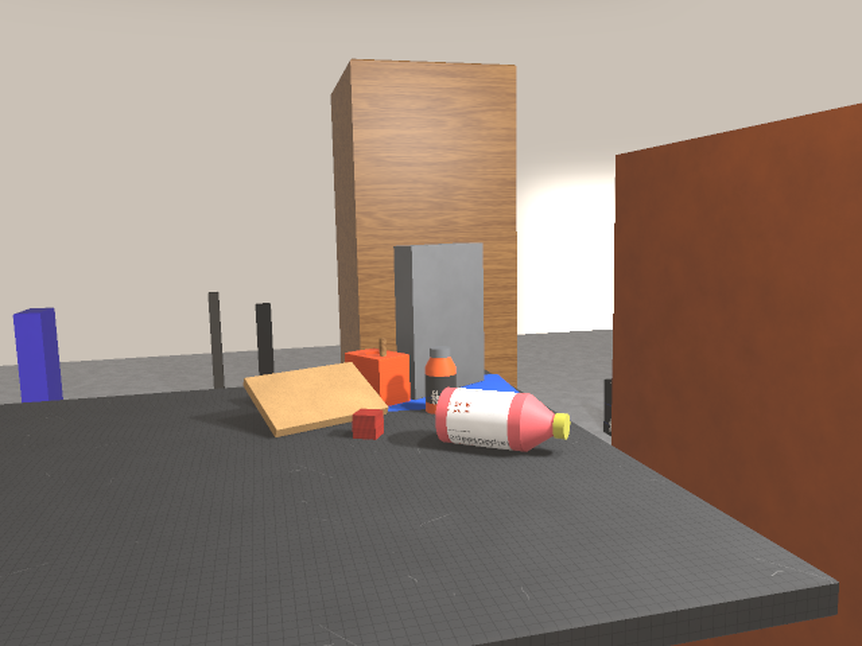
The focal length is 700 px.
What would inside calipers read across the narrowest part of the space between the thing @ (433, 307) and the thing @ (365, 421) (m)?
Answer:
0.175
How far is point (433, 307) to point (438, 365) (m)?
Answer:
0.137
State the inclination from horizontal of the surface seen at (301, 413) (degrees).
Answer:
27
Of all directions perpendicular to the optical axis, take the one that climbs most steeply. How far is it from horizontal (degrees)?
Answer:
82
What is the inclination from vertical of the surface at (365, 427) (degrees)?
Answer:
0
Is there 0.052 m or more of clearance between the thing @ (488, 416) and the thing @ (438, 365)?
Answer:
yes
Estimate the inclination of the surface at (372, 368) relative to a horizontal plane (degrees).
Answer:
90
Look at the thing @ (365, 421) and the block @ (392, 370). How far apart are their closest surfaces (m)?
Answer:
0.120
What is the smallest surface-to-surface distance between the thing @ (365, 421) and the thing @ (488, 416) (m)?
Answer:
0.088
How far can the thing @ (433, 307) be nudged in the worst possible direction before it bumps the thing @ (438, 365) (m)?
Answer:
0.052
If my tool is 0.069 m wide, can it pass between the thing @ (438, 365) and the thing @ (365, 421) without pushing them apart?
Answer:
yes
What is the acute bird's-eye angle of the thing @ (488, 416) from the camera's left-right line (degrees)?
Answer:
25
